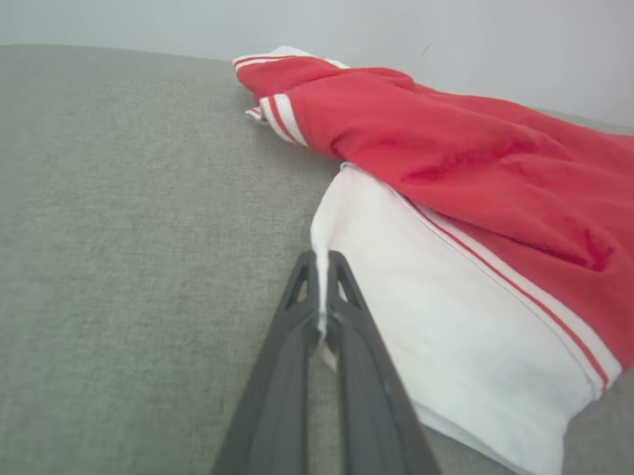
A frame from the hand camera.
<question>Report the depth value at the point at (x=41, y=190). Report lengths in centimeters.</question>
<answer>16.2 centimeters</answer>
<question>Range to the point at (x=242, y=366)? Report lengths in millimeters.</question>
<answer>123 millimeters</answer>
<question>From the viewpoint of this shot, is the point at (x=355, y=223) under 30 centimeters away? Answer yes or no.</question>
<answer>yes</answer>
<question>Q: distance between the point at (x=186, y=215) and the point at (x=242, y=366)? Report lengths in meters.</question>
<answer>0.084 meters</answer>
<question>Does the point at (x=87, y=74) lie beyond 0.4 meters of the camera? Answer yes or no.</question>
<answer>no</answer>
